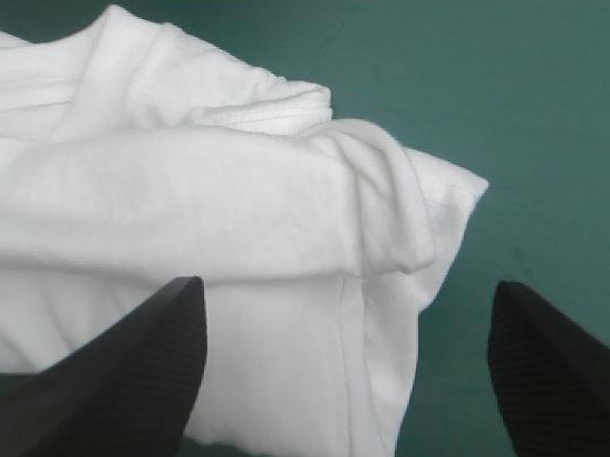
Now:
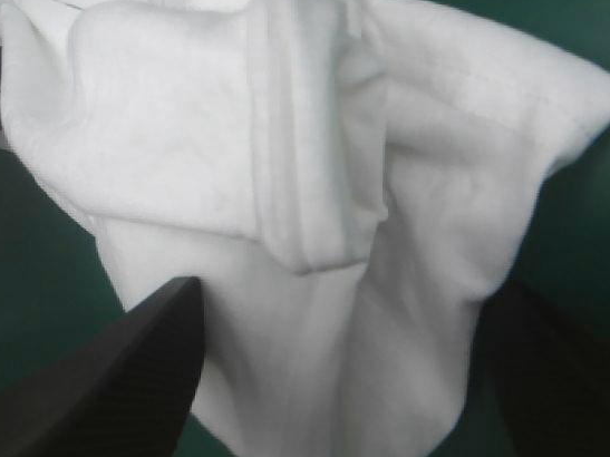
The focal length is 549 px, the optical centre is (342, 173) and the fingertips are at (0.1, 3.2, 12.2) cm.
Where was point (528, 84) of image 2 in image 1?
[446, 179]
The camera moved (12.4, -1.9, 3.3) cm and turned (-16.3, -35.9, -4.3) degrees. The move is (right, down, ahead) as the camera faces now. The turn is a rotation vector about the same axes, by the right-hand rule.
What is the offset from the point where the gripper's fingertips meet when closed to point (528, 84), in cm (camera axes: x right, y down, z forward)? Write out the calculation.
In image 1: (446, 179)
Lens distortion: small
With the camera's turn undone = (446, 179) rotated by (16.3, 35.9, 4.3) degrees = (951, 9)
Parallax in x = 951 − 528 = 423 px
Pixels from centre = 951 − 342 = 609 px
Depth = (focal length × move right − pixels from centre × move ahead) / parallax = (549 × 12.4 − 609 × 3.3) / 423 = (6807.6 − 2009.7) / 423 = 4797.9 / 423 = 11.3 cm
Right of the camera = (x − centre x) × depth / focal length = (528 − 342) × 11.3 / 549 = 3.8 cm
Down from the camera = (y − centre y) × depth / focal length = (84 − 173) × 11.3 / 549 = -1.8 cm
From the fingertips = (right, down, depth) − fingertips = (3.8, -1.8, 11.3) − (0.1, 3.2, 12.2) = (3.7, -5.0, -0.9) cm
If I closed now, would that point be between the fingertips? no
